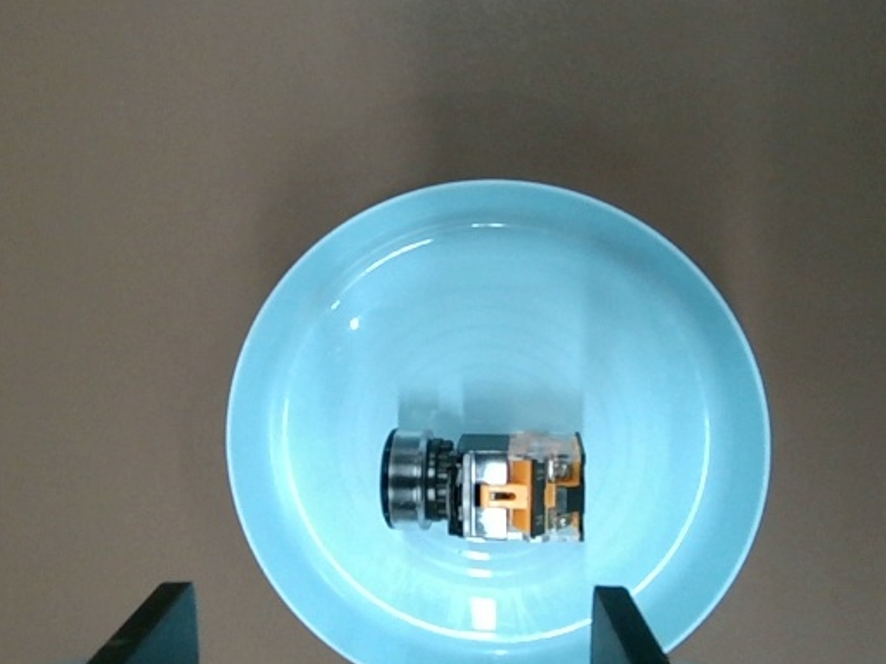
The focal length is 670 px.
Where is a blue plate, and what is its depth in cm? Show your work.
Pixel: (309, 328)
Edges: (263, 567), (733, 314)
Size in pixels = sqrt((733 - 263)^2 + (567 - 314)^2) = 534 px
Physical size ≈ 18.4 cm
Distance = focal length * physical size / size in pixels = 670 * 18.4 / 534 = 23.1 cm
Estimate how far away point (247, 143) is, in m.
0.245
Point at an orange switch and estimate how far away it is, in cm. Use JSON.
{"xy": [482, 488], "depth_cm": 21.3}
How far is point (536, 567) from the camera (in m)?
0.247
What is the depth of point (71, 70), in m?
0.248
